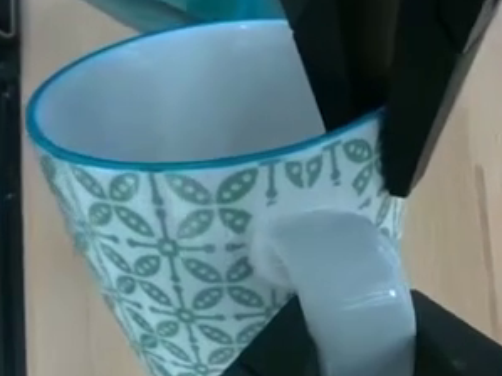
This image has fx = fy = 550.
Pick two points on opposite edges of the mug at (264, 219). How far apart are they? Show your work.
Physical size ≈ 7.0 cm
Endpoints: (101, 288), (378, 172)
Size in pixels = sqrt((378 - 101)^2 + (288 - 172)^2) = 300 px
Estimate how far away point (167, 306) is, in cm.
11.9
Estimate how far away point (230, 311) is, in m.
0.116
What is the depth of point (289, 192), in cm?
10.4
